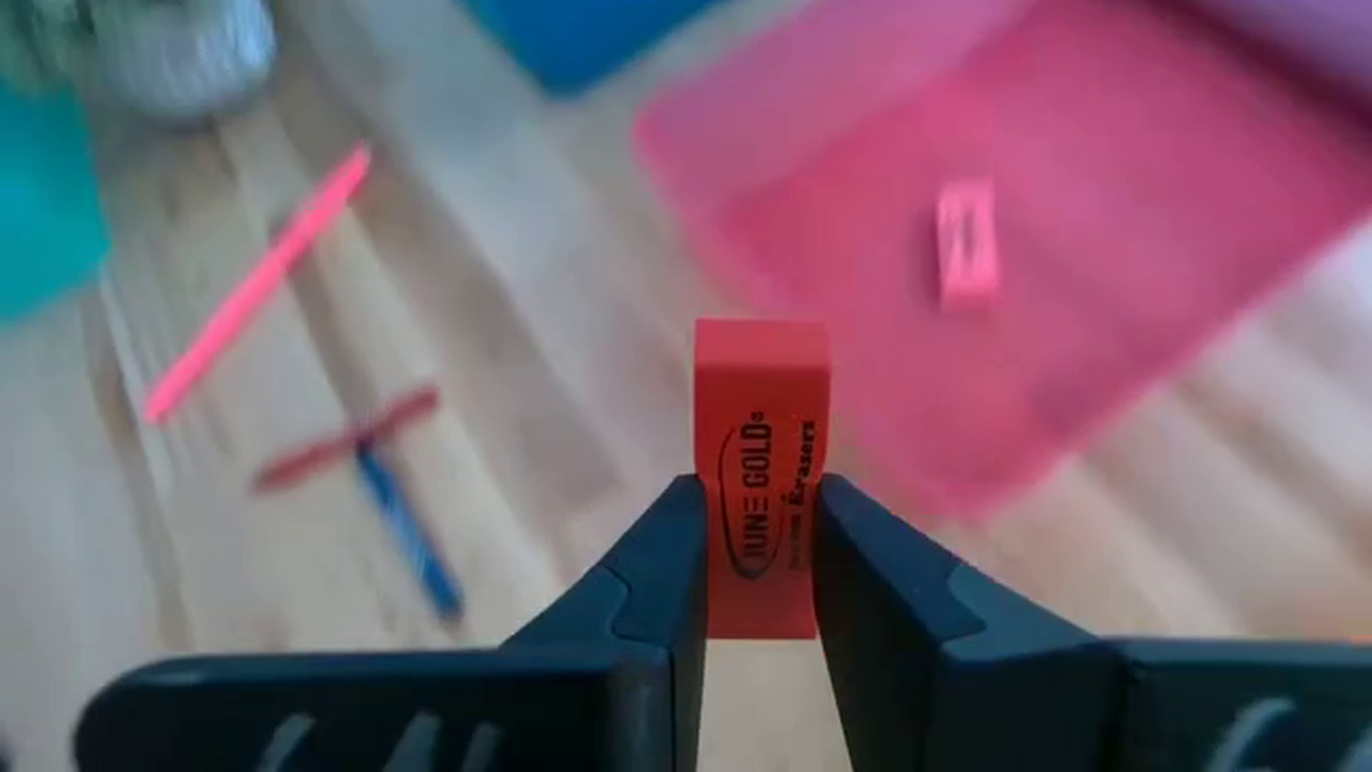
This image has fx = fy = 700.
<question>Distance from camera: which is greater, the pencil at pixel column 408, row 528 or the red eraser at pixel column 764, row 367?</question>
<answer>The pencil</answer>
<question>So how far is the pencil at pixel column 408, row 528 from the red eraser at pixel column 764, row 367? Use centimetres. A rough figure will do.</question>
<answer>Around 23 centimetres</answer>
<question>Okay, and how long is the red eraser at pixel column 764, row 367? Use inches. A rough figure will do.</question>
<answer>Around 2 inches</answer>
